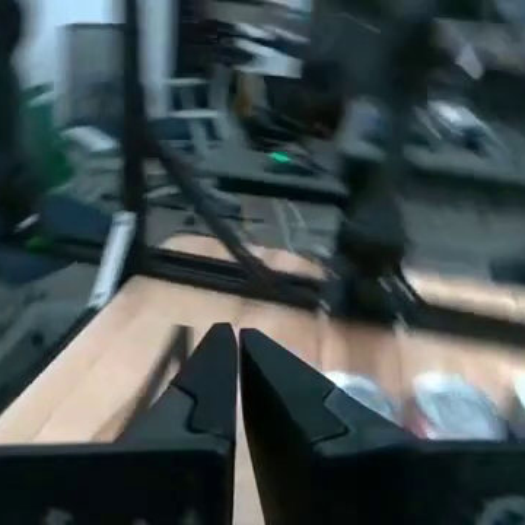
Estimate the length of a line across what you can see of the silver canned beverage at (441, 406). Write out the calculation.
True size ≈ 5.7 cm
Endpoints: (410, 406), (495, 406)
Apparent size = 495 - 410 = 85 px
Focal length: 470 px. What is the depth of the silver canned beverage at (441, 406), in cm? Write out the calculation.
Distance = focal length · true size / apparent size = 470 · 5.7 / 85 = 31.5 cm
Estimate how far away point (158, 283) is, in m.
0.764
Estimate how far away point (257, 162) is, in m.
1.175
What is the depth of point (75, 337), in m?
0.632
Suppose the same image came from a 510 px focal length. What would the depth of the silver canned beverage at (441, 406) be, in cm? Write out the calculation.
Distance = focal length · true size / apparent size = 510 · 5.7 / 85 = 34.2 cm
